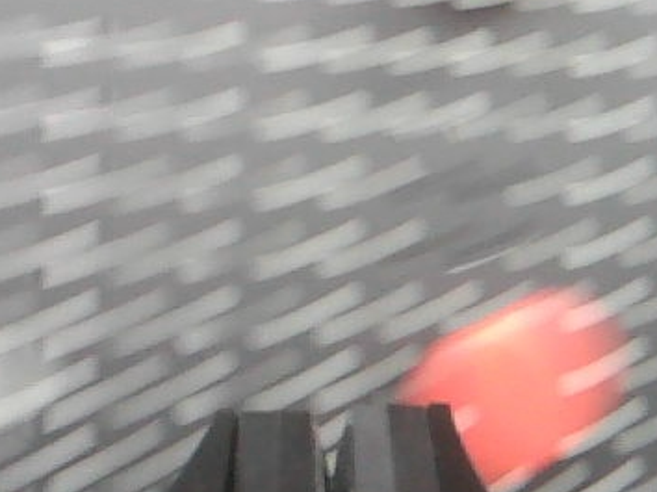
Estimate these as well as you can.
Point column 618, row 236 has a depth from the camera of 9 inches.
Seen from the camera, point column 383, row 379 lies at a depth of 9 inches.
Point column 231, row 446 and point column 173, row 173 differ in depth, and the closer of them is point column 231, row 446.
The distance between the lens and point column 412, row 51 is 9 inches.
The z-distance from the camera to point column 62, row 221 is 8 inches.
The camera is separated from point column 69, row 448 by 8 inches.
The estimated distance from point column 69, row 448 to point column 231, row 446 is 5 inches.
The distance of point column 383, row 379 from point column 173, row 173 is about 3 inches.
